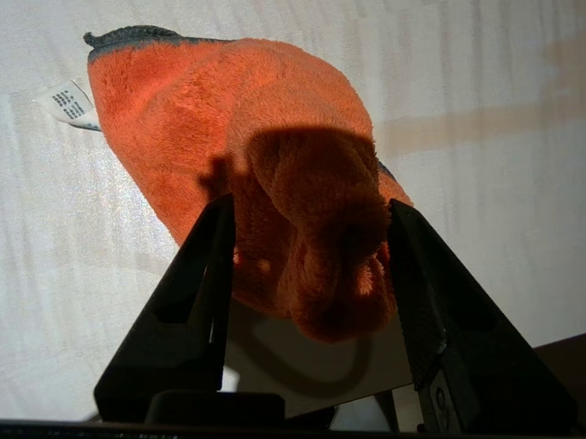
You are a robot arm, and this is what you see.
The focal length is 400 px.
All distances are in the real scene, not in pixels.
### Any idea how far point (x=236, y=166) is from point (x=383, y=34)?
Roughly 11.9 centimeters.

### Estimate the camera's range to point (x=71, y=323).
Maybe 19.2 centimeters.

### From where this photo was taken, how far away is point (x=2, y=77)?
Somewhere near 17.7 centimeters.

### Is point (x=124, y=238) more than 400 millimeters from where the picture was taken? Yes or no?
No.

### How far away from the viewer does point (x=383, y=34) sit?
Around 20.4 centimeters.

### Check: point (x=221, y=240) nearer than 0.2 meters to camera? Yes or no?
Yes.

